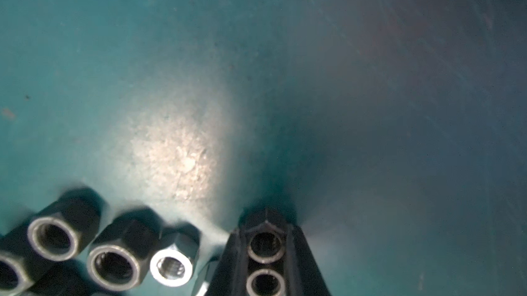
Operator: I'm curious how wide the small silver nut seen at (173, 260) is.
Robot: 17 millimetres.
Operator: If I'm looking through this camera, how far away is the small silver nut seen at (173, 260)?
Robot: 97 millimetres.
